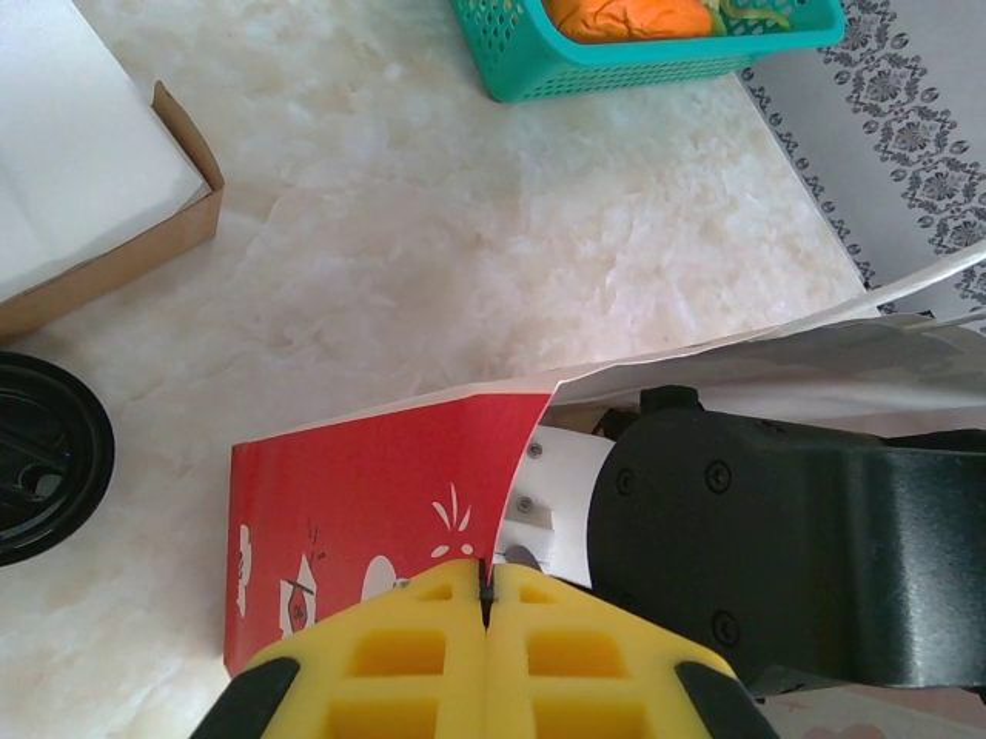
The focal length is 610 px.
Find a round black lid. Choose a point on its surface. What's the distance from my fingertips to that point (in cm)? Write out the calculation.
Where the fingertips would meet: at (488, 595), depth ~ 9.4 cm
Round black lid: at (56, 431), depth ~ 27.3 cm
Forward = object depth - fingertip depth = 27.3 - 9.4 = 17.9 cm
Right of the fingertips ~ -19.5 cm
Down from the fingertips ~ -0.8 cm
Distance = sqrt(forward**2 + right**2 + down**2) = sqrt(17.9**2 + (-19.5)**2 + (-0.8)**2) = 26.5 cm
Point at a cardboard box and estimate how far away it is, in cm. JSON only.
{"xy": [193, 224], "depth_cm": 30.4}
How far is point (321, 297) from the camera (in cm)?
36.4
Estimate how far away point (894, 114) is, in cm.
60.9
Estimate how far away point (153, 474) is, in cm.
30.5
